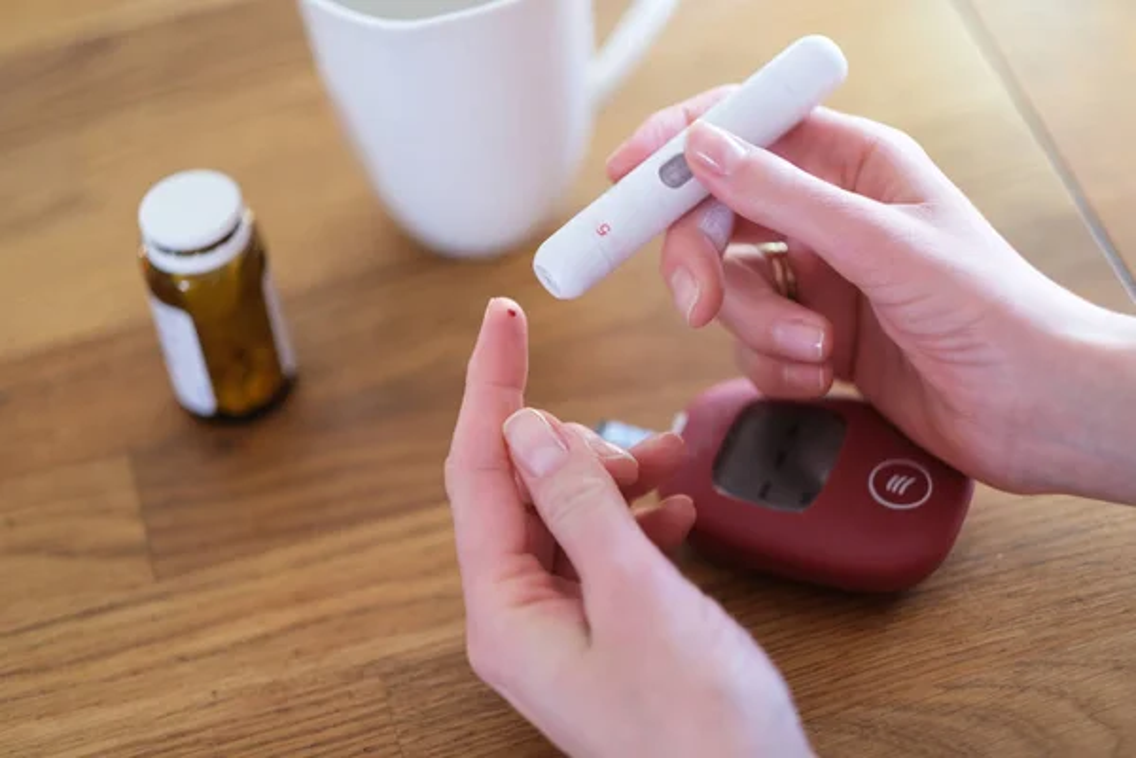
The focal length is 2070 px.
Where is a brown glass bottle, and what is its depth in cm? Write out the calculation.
Position in the image: (214, 298)
Edge pixels: (182, 173), (245, 417)
Size in the image = sqrt((245 - 182)^2 + (417 - 173)^2) = 252 px
True size ≈ 7.3 cm
Distance from the camera = focal length * true size / size in the image = 2070 * 7.3 / 252 = 60.0 cm
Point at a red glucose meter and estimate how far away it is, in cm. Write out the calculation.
Position in the image: (816, 489)
Edge pixels: (601, 429), (957, 535)
Size in the image = sqrt((957 - 601)^2 + (535 - 429)^2) = 371 px
True size ≈ 10.4 cm
Distance from the camera = focal length * true size / size in the image = 2070 * 10.4 / 371 = 58.0 cm
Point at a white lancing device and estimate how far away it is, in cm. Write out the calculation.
Position in the image: (673, 169)
Edge pixels: (544, 283), (839, 48)
Size in the image = sqrt((839 - 544)^2 + (283 - 48)^2) = 377 px
True size ≈ 10.1 cm
Distance from the camera = focal length * true size / size in the image = 2070 * 10.1 / 377 = 55.5 cm
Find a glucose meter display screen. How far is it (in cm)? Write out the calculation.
Position in the image: (779, 455)
Edge pixels: (714, 482), (845, 427)
Size in the image = sqrt((845 - 714)^2 + (482 - 427)^2) = 142 px
True size ≈ 4.1 cm
Distance from the camera = focal length * true size / size in the image = 2070 * 4.1 / 142 = 59.8 cm
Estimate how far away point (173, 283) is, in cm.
59.5
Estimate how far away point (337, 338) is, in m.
0.65
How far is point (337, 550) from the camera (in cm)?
59.9
